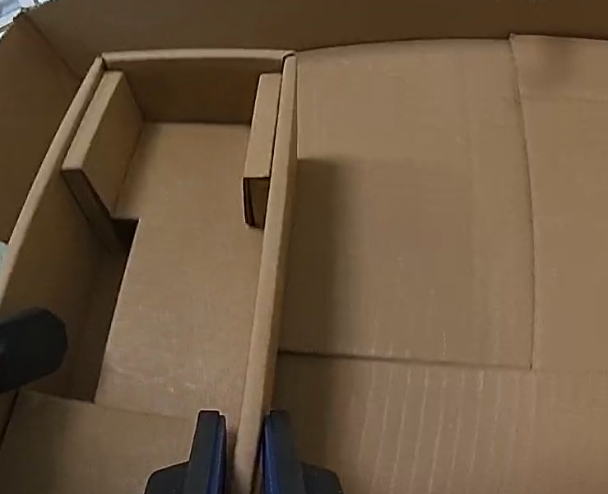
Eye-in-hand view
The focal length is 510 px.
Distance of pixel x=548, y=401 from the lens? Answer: Pixel x=548, y=401 sits about 5.4 inches away.
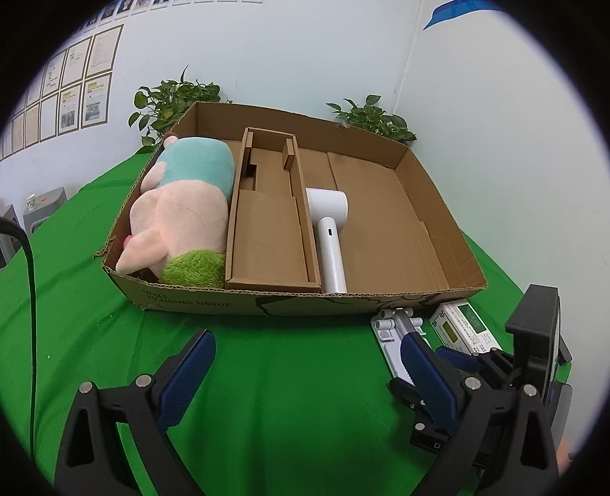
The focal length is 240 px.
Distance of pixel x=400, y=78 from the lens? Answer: Pixel x=400, y=78 sits about 35.3 inches away.
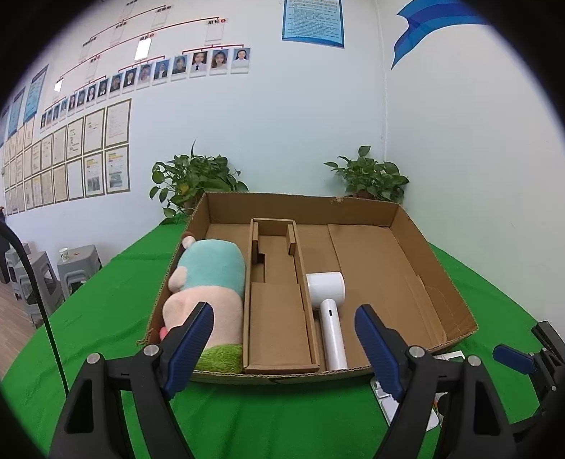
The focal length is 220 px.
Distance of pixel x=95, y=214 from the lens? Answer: Pixel x=95, y=214 sits about 44.8 inches away.
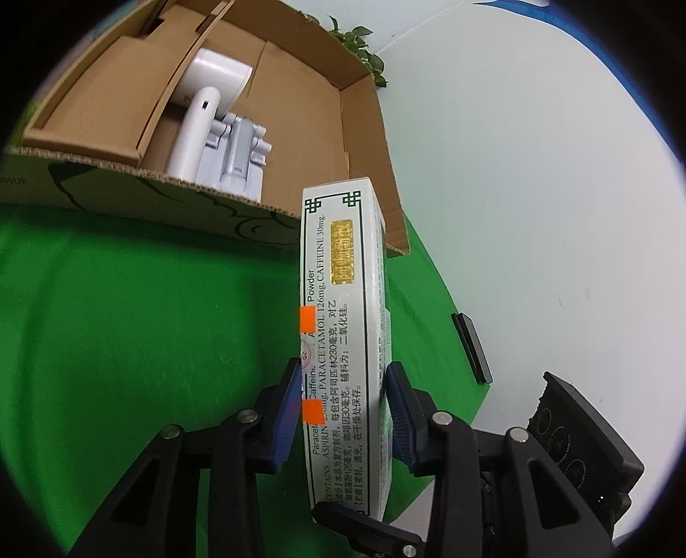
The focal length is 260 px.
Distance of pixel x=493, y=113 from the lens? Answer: Pixel x=493, y=113 sits about 20.5 inches away.
